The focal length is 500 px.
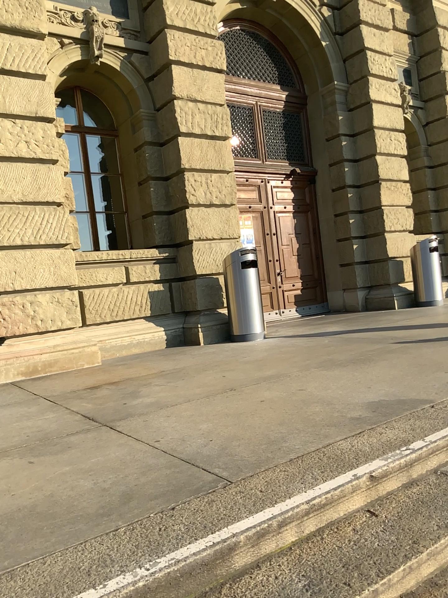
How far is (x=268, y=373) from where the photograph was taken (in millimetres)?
4129

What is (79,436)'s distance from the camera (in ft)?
9.11

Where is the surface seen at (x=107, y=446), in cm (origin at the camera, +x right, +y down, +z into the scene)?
(-60, 80, 257)

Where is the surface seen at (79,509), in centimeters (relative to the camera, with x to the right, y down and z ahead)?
(-54, 81, 185)

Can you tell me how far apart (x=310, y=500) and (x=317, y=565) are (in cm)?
25

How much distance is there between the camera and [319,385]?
137 inches

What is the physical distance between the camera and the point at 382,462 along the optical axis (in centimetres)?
202

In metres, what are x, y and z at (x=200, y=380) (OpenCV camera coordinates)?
(-0.18, 0.73, 4.08)

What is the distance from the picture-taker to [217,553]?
5.07 ft

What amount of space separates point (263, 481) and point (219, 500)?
21 centimetres

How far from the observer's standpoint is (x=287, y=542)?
1.71 metres

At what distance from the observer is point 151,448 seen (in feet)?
8.11

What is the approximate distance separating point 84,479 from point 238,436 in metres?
0.78

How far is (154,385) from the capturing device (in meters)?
4.05

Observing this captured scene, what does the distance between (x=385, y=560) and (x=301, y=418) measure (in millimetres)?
1145

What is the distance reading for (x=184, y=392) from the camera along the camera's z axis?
3672 millimetres

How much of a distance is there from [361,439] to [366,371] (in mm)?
1629
